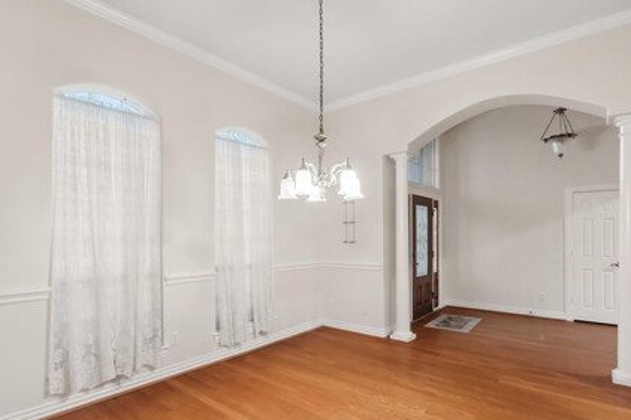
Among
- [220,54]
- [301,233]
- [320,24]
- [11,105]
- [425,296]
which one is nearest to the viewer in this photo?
[11,105]

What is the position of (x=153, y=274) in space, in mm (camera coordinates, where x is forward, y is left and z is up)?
(3169, 1557, -626)

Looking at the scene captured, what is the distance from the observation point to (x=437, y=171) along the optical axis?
263 inches

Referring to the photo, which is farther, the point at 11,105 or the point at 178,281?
the point at 178,281

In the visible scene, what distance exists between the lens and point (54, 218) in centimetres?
261

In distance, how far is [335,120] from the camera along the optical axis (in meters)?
5.30

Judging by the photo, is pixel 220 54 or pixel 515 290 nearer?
pixel 220 54

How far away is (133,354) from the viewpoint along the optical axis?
2957mm

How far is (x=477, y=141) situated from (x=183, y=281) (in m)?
5.72

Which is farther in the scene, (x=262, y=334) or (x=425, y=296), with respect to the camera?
(x=425, y=296)

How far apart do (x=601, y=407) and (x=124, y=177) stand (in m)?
4.40

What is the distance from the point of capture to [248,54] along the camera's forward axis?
388cm

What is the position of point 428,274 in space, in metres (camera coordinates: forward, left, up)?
(6.02, -1.94, -1.15)

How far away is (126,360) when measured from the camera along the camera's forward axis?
2.88 metres

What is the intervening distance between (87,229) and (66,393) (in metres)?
1.32

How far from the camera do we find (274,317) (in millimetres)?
4388

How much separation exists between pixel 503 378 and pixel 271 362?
2310mm

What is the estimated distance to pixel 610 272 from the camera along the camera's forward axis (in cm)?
526

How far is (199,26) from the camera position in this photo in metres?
3.34

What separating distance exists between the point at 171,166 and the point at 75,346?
5.89 feet

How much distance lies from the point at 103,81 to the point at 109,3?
2.12 ft

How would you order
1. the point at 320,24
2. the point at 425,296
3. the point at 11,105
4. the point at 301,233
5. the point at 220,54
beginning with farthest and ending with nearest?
1. the point at 425,296
2. the point at 301,233
3. the point at 220,54
4. the point at 320,24
5. the point at 11,105

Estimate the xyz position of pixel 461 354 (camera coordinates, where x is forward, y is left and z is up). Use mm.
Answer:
(3919, -1661, -1687)
